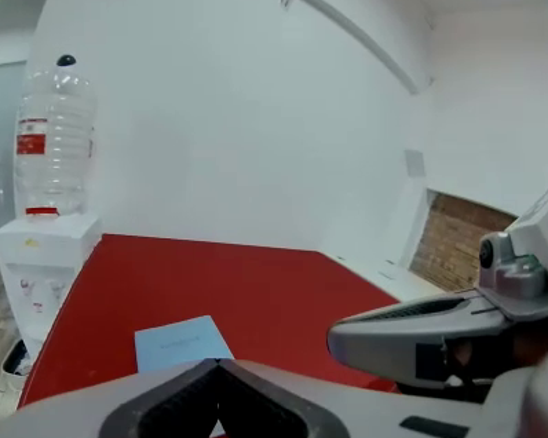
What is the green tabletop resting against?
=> The tabletop is actually red, and it sits by a white wall.
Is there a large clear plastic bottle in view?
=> Yes, a large clear bottle stands on the left side.
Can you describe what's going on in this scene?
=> A robot gripper is over a red surface that has a light blue, flat rectangular item on it. A big transparent bottle stands on a white object to the left, and another grey and black mechanical part reaches in from the right. The walls are white, with a patch of brickwork on the right.
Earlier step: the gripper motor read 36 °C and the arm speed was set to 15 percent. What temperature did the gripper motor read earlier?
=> 36 °C
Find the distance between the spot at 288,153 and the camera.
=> 104.5 centimetres
